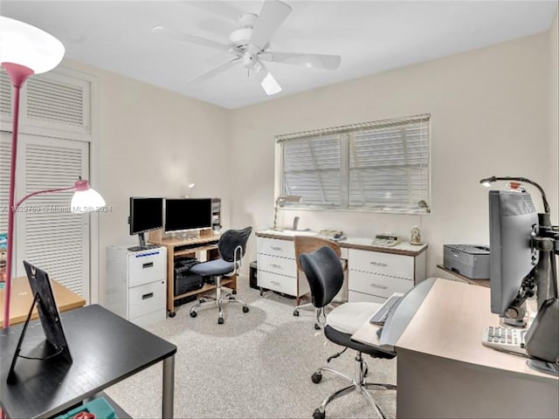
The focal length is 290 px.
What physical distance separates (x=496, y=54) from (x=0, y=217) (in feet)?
15.5

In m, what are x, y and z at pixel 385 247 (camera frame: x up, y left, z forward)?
(-0.39, -1.08, 2.92)

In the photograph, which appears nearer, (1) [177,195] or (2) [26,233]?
(2) [26,233]

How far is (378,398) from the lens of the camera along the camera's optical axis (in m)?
1.89

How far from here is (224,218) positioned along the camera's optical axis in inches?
185

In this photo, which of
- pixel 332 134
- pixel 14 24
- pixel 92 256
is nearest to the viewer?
pixel 14 24

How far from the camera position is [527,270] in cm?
106

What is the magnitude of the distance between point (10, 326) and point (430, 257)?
3.35 metres

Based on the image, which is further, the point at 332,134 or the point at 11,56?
the point at 332,134

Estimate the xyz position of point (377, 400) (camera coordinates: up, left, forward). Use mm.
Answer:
(-1239, -638, 1871)

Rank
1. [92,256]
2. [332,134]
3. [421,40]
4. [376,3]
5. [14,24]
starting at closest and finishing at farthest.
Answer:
[14,24], [376,3], [421,40], [92,256], [332,134]

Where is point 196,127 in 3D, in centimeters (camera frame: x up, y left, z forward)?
(119, 121, 420)

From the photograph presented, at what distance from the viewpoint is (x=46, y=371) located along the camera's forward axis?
102 cm

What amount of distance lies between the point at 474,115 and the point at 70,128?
401cm

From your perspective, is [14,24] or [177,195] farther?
[177,195]

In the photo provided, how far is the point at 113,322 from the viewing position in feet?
4.56

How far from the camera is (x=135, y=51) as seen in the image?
2793mm

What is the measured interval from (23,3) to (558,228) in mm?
3553

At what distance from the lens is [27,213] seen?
8.83ft

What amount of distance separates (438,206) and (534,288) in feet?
6.41

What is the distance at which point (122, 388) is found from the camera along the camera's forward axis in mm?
2002

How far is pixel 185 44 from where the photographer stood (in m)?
2.68

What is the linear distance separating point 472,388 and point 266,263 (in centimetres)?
288
